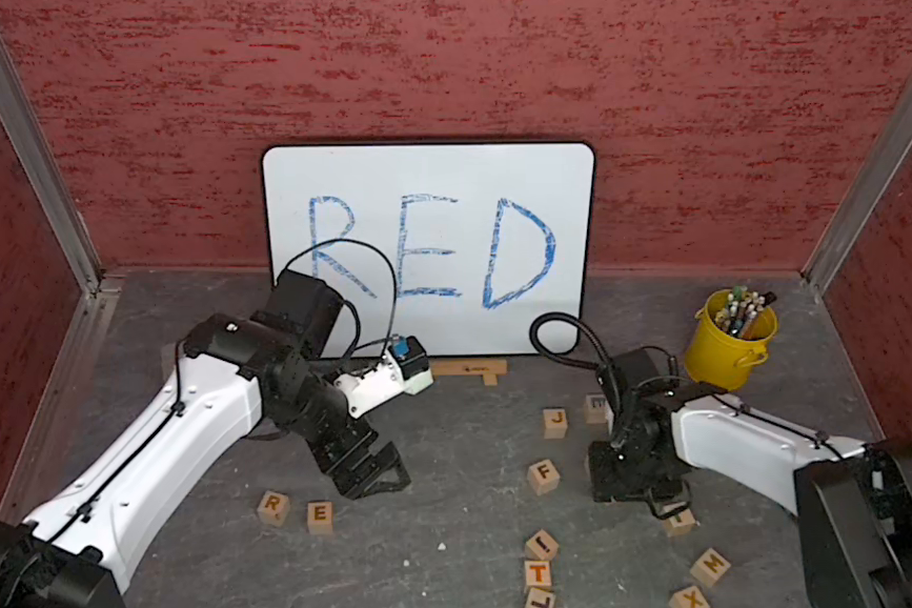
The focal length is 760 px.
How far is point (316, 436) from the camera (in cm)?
71.4
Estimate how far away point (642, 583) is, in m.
0.915
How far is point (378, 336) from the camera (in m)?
0.721
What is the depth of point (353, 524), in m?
0.959
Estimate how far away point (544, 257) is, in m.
1.002
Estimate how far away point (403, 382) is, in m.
0.736
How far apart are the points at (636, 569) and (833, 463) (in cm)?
43.9
